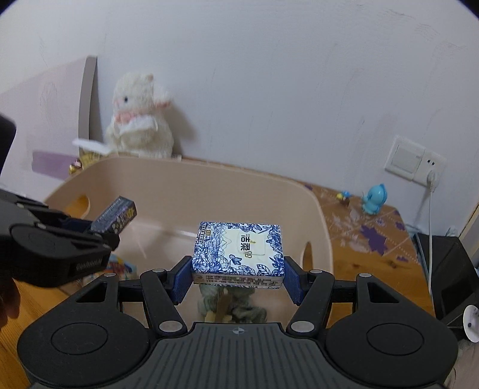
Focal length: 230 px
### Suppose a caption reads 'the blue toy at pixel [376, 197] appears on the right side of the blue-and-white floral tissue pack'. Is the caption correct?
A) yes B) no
A) yes

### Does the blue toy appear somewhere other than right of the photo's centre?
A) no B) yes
A) no

